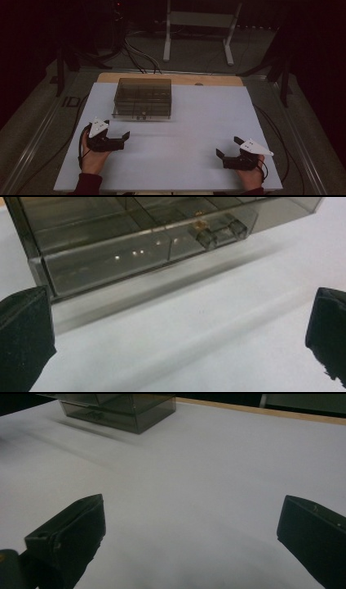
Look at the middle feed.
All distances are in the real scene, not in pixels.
[request] Could you work out the distance between the spot at pixel (99, 249) and the spot at pixel (63, 225)?
[reply] 7.2 cm
[request] How far does the spot at pixel (99, 249) lie from the point of view of this shot?
[reply] 13.1 cm
[request] Guess how far the spot at pixel (156, 214) is from the lens.
[reply] 20.6 cm
[request] How far is the spot at pixel (63, 225) from me, looking through this camera?
[reply] 18.2 cm
[request] Which is more close to camera, the spot at pixel (169, 391) or the spot at pixel (6, 217)?
[reply] the spot at pixel (169, 391)
